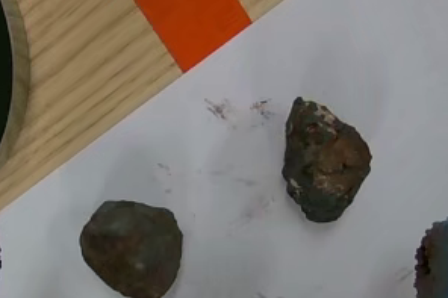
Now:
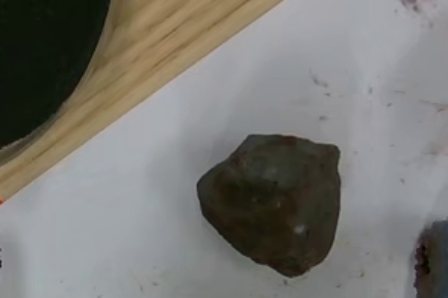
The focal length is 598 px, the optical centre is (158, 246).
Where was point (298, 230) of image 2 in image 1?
[139, 267]
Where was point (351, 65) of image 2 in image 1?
[184, 154]
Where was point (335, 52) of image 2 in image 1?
[172, 145]
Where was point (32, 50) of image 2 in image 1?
out of view
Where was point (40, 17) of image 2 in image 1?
out of view
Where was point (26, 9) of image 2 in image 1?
out of view
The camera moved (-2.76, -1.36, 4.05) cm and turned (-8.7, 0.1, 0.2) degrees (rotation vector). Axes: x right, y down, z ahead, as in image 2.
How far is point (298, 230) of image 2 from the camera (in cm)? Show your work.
In image 1: (139, 267)
Lens distortion: small
Corrected for the turn = (139, 267) rotated by (8.7, -0.1, -0.2) degrees = (138, 176)
Disparity in x = 138 − 298 = -160 px
Pixels from centre = 138 − 158 = -20 px
Depth = (focal length × move right − pixels from centre × move ahead) / disparity = (598 × (-2.76) − (-20) × 4.05) / (-160) = (-1650.48 − (-81)) / (-160) = -1569.48 / (-160) = 9.8 cm
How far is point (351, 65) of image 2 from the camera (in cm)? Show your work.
In image 1: (184, 154)
Lens distortion: small
Corrected for the turn = (184, 154) rotated by (8.7, -0.1, -0.2) degrees = (183, 58)
Disparity in x = 183 − 351 = -168 px
Pixels from centre = 183 − 158 = 25 px
Depth = (focal length × move right − pixels from centre × move ahead) / disparity = (598 × (-2.76) − 25 × 4.05) / (-168) = (-1650.48 − 101.25) / (-168) = -1751.73 / (-168) = 10.4 cm
